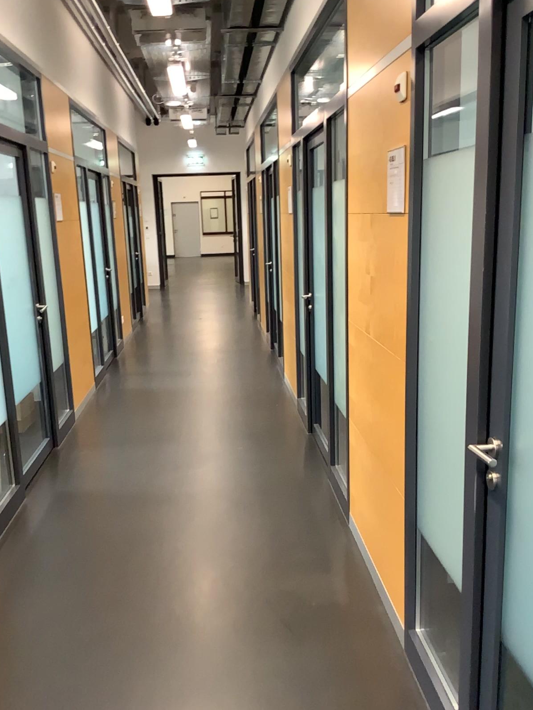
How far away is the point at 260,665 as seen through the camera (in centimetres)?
254

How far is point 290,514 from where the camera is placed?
3.78 metres

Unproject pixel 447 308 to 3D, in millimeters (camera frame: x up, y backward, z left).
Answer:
(129, -1964, -499)

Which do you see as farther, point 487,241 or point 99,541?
point 99,541

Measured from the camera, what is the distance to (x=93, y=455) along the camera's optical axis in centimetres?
480

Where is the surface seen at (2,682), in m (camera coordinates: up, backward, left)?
(-1.16, -2.49, 0.93)

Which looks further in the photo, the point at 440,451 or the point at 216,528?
the point at 216,528

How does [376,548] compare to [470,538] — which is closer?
[470,538]

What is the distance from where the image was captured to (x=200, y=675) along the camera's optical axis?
2.49 meters

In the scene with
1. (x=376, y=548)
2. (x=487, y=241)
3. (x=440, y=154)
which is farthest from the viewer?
(x=376, y=548)

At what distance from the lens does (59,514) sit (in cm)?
386

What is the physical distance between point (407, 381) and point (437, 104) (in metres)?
0.90

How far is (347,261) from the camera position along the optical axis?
2987mm

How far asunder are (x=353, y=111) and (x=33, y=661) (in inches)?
94.1

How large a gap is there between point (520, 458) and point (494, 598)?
392 millimetres

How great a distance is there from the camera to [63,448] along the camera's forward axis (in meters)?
4.96

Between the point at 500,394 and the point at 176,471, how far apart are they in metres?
3.07

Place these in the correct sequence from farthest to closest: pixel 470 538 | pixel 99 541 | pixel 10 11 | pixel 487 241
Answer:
pixel 10 11, pixel 99 541, pixel 470 538, pixel 487 241

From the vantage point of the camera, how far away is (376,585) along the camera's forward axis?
3.01m

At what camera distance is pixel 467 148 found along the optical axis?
1686 mm

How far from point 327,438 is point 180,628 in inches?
89.9

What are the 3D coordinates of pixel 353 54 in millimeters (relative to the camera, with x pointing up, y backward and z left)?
(1109, -2634, -322)

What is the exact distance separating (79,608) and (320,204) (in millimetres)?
2912
